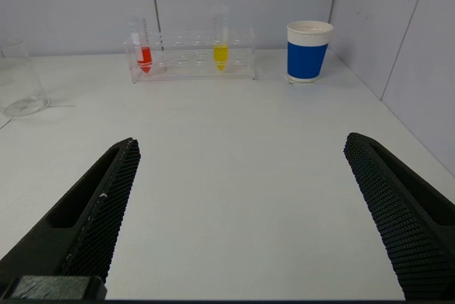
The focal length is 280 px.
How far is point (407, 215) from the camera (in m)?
0.08
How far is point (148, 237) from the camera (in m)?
0.25
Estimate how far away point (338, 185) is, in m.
0.29
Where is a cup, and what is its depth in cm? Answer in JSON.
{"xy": [309, 33], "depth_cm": 43.9}
